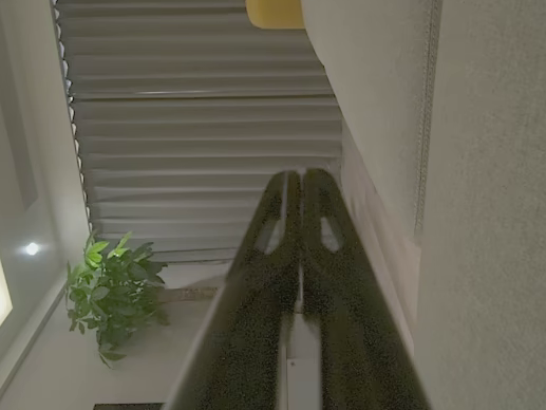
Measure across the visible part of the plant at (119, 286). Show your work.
True size ≈ 66.4 cm
Edges: (71, 324), (154, 261)
Size in the image = √((154 - 71)² + (324 - 261)²) = 104 px
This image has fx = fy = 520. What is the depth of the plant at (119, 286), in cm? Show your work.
Depth = focal length × true size / size in the image = 520 × 66.4 / 104 = 332.0 cm
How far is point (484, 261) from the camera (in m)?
0.291
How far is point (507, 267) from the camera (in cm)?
26.1
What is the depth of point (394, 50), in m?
0.634
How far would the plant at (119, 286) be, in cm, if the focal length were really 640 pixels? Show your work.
Depth = focal length × true size / size in the image = 640 × 66.4 / 104 = 408.6 cm
